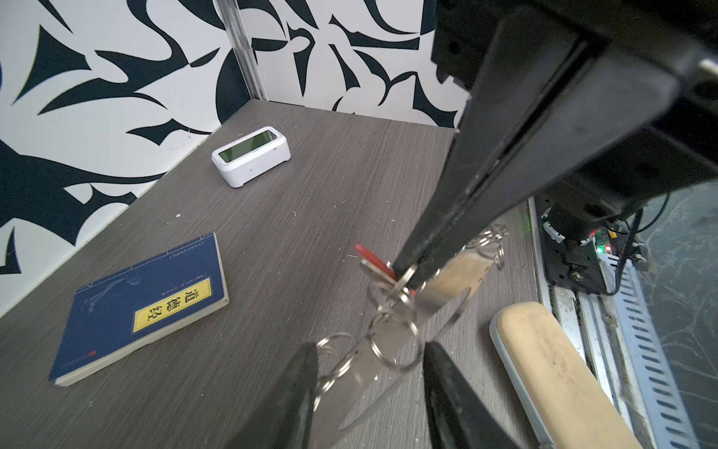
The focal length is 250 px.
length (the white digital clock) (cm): 13.7
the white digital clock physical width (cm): 7.9
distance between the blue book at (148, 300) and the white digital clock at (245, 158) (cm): 25.6
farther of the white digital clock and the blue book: white digital clock
